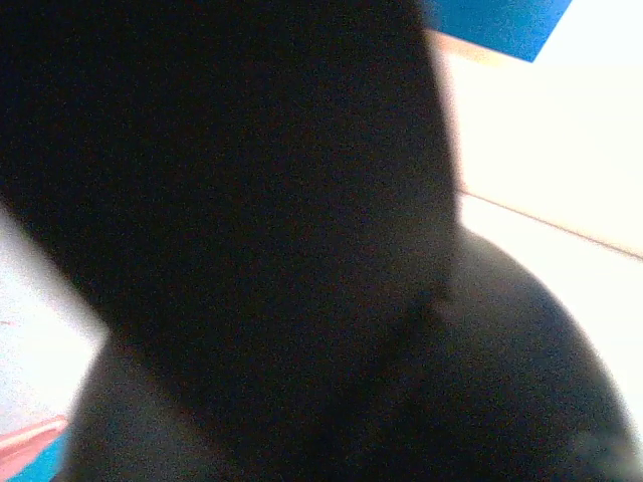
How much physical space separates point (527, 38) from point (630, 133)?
0.382 ft

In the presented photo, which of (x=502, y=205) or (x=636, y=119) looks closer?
(x=636, y=119)

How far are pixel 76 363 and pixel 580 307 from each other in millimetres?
392

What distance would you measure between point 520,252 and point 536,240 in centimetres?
2.6

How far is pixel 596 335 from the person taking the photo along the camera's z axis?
32.5 cm

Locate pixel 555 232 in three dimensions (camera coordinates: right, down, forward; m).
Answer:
(0.233, -0.008, 0.388)

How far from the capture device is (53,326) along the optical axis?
25.9 centimetres

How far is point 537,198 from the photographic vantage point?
15.16 inches

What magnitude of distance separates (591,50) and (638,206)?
0.521 feet

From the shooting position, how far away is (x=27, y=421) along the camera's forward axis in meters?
0.226

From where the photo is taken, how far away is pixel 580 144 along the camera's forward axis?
33.3cm

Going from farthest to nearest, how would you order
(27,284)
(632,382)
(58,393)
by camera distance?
(632,382) → (27,284) → (58,393)

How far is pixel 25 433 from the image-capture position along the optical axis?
0.219 metres

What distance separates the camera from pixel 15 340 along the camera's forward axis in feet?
0.821

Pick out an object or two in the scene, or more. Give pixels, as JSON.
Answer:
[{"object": "dark brush", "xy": [251, 220]}]

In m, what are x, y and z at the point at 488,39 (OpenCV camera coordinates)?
(0.130, -0.154, 0.300)

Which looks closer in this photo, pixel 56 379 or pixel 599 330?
pixel 56 379

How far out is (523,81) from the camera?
0.313 m
